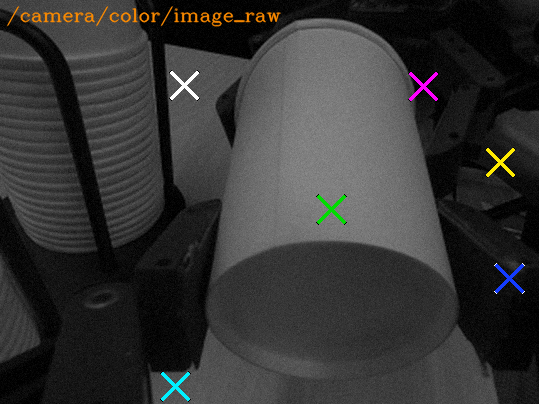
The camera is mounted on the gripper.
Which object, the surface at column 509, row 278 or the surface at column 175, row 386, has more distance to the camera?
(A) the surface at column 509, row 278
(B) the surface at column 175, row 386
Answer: (B)
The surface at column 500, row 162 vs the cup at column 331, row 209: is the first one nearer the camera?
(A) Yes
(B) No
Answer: (B)
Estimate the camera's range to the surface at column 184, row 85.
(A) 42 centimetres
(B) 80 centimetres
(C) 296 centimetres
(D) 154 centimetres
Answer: (A)
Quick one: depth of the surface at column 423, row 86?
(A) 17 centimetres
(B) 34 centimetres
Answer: (A)
